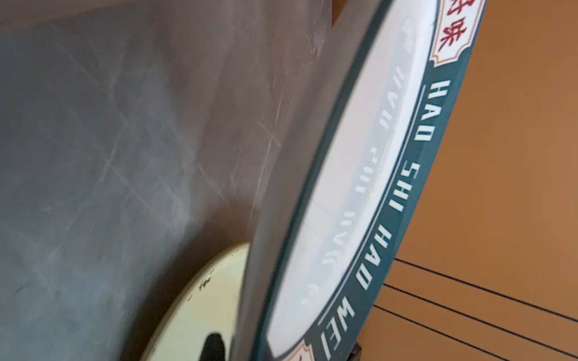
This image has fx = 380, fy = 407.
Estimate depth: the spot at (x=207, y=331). Around 0.221 meters
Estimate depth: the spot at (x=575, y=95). Around 0.284 meters
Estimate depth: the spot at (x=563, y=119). Around 0.295 meters
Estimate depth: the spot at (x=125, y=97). Around 0.140 meters
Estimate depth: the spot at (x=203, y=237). Around 0.209 meters
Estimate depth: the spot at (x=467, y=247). Around 0.377 meters
